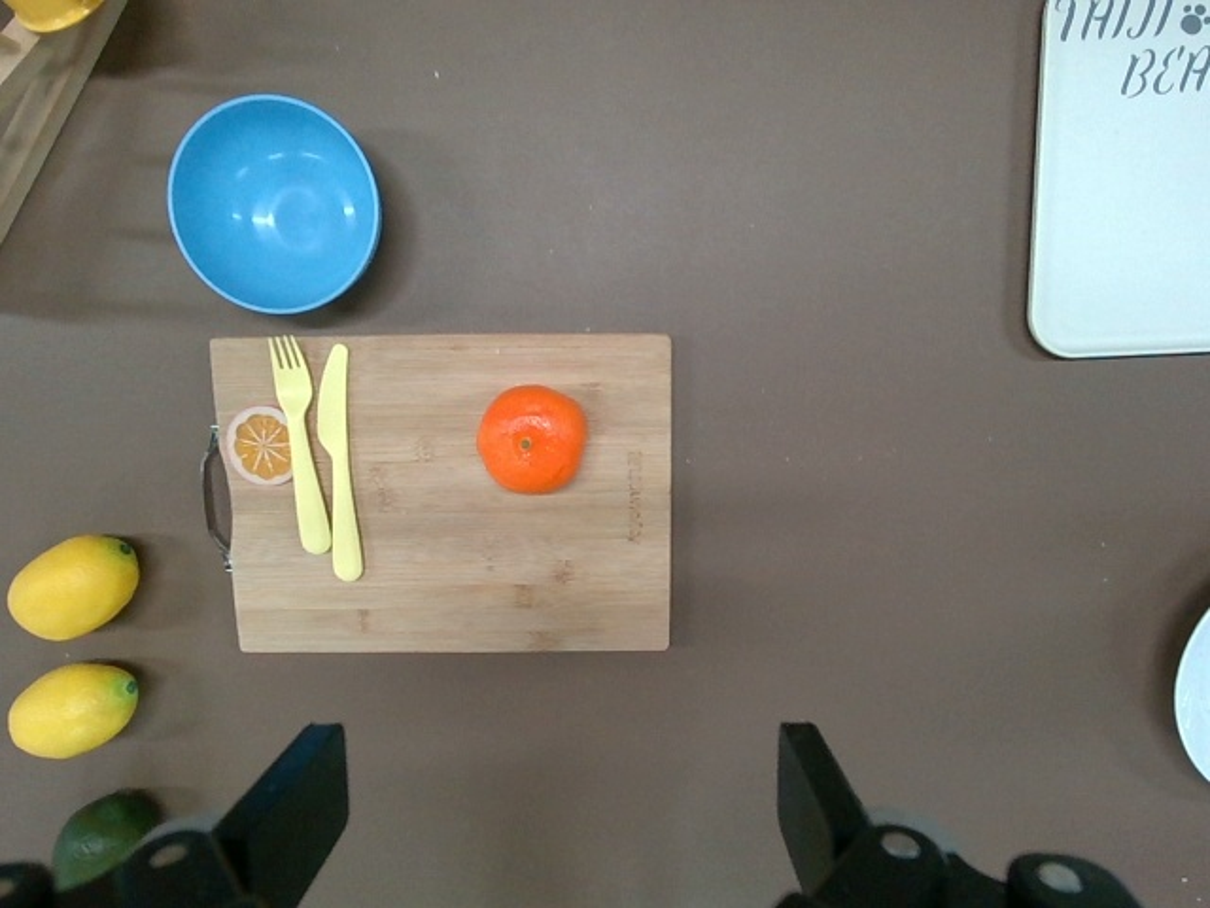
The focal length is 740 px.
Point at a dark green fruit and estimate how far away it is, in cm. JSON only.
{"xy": [106, 827], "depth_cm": 55.3}
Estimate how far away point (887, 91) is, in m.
0.510
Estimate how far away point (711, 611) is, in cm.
57.1
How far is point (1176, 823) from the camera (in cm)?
60.4
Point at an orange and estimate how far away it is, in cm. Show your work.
Location: (532, 430)
Edges: (518, 490), (545, 386)
Apparent span = sqrt((545 - 518)^2 + (490 - 386)^2) = 107 px
True span ≈ 7.2 cm
Distance from the camera = focal length * true span / apparent span = 740 * 7.2 / 107 = 49.8 cm
